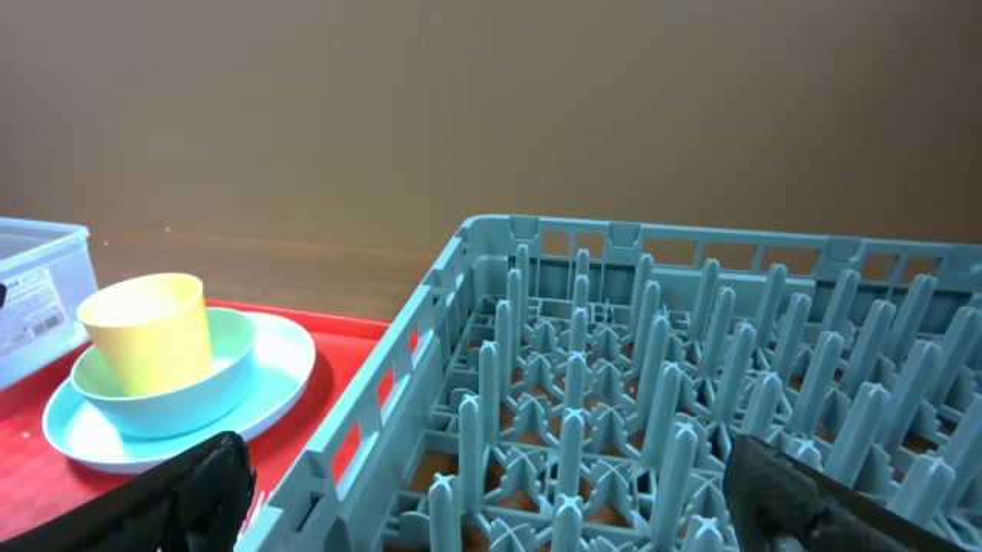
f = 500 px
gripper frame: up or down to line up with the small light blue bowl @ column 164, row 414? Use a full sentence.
In gripper coordinates, pointing straight at the small light blue bowl @ column 164, row 414 requires the gripper to move down.
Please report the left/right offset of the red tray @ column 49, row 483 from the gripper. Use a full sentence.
With respect to the gripper tips, the lateral displacement of the red tray @ column 49, row 483 is 27.8 cm left.
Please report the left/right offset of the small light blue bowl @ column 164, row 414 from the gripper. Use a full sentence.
With respect to the gripper tips, the lateral displacement of the small light blue bowl @ column 164, row 414 is 20.9 cm left.
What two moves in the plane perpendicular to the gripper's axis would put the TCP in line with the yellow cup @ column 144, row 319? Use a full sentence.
In the gripper's own frame, pointing the fingers straight at the yellow cup @ column 144, row 319 calls for a shift of 24.2 cm left and 10.2 cm down.
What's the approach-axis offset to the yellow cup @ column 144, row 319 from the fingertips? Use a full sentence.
The fingertips would draw level with the yellow cup @ column 144, row 319 after a forward move of 22.9 cm.
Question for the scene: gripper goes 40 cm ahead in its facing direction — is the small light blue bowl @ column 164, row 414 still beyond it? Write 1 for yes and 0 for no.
0
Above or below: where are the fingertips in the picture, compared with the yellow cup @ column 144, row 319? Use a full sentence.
In the picture, the fingertips are below the yellow cup @ column 144, row 319.
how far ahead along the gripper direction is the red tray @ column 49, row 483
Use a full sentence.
Moving straight along its axis, the tool tip reaches the level of the red tray @ column 49, row 483 after 15.6 cm.
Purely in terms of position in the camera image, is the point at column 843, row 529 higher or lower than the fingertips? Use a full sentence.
In the camera image, the point at column 843, row 529 appears lower than the fingertips.
